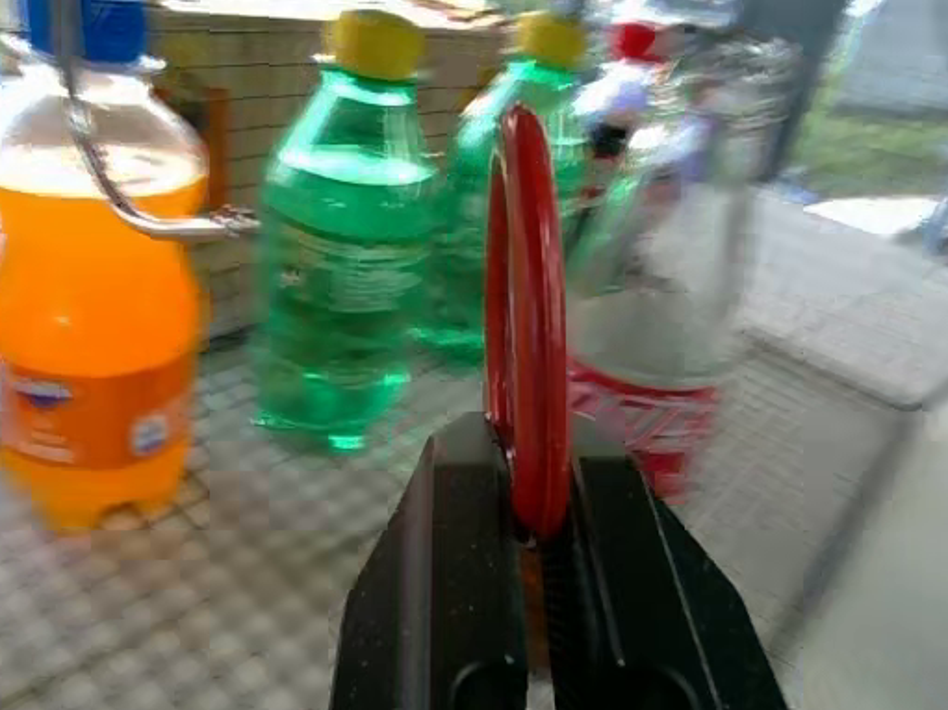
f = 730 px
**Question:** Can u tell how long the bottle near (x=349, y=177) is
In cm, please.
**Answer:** 15.6 centimetres

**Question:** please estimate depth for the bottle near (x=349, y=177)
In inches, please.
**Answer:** 9.1 inches

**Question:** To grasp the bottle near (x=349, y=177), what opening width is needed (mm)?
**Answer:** 57 millimetres

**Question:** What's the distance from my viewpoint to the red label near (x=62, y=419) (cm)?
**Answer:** 20.6 centimetres

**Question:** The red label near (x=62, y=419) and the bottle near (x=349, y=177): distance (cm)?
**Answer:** 11.2 centimetres

